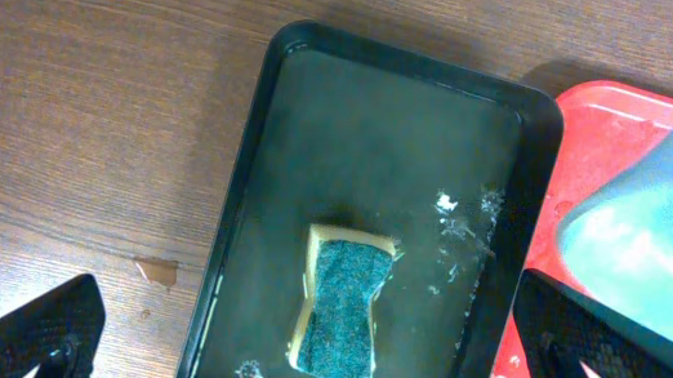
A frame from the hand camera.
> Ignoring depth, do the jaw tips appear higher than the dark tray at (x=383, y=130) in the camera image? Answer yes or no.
No.
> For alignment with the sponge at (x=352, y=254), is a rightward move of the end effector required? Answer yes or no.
yes
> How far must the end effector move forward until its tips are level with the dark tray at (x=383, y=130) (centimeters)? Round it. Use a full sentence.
For the fingertips to be even with the dark tray at (x=383, y=130), the arm must advance 19 centimeters.
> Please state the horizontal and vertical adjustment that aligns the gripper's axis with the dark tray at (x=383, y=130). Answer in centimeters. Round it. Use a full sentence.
To line the gripper up with the dark tray at (x=383, y=130) in its own frame, it should move 5 centimeters to the right and 5 centimeters down.
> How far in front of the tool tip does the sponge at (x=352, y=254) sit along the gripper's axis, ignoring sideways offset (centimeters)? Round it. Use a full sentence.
The approach-axis offset between the TCP and the sponge at (x=352, y=254) is 14 centimeters.
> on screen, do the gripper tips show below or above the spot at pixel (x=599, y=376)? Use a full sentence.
The gripper tips appear above the spot at pixel (x=599, y=376) in the frame.
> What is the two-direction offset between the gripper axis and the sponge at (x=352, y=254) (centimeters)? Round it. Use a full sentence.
In the gripper's frame, pointing the fingers straight at the sponge at (x=352, y=254) calls for a shift of 3 centimeters to the right and 11 centimeters down.
